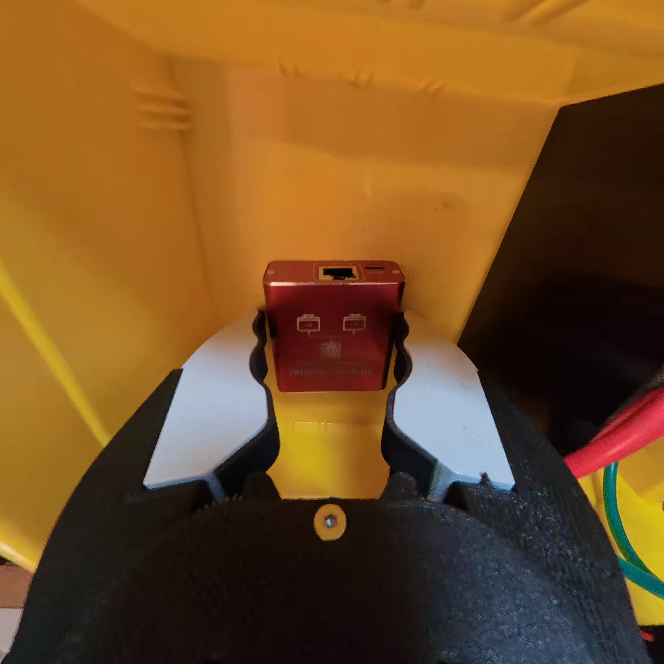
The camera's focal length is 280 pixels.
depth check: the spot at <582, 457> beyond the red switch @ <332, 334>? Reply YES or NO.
NO
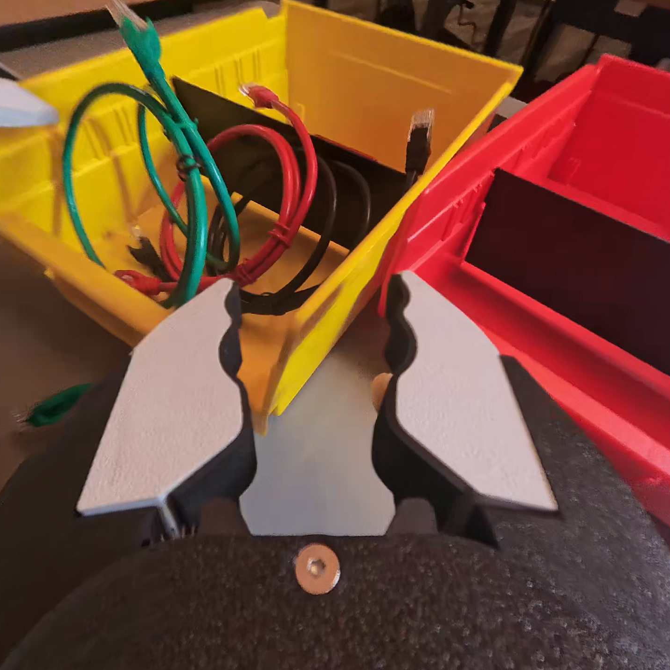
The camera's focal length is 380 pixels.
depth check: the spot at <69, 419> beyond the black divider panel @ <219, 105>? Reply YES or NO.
NO
